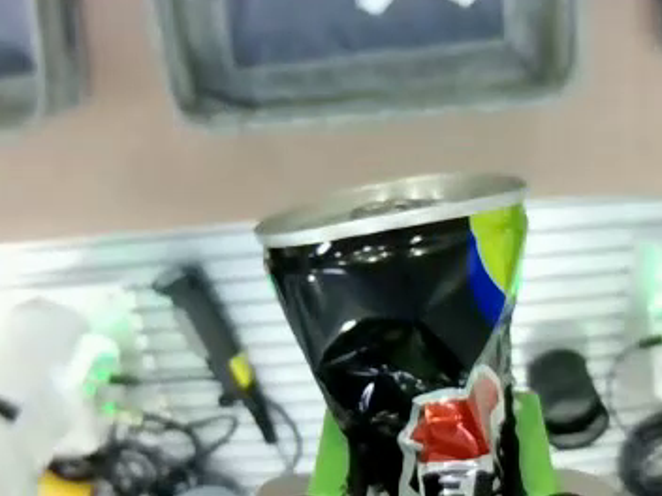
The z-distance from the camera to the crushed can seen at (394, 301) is 11.2 centimeters.
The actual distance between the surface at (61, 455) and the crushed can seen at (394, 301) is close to 89.8 centimeters.
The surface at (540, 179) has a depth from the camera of 55.4 centimeters.
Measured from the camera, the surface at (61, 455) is 87.5 centimeters away.
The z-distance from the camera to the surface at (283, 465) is 89.0 centimeters.
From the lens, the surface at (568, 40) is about 43.8 centimeters away.
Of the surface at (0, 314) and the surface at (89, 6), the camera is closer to the surface at (89, 6).
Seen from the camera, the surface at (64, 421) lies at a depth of 72.4 centimeters.
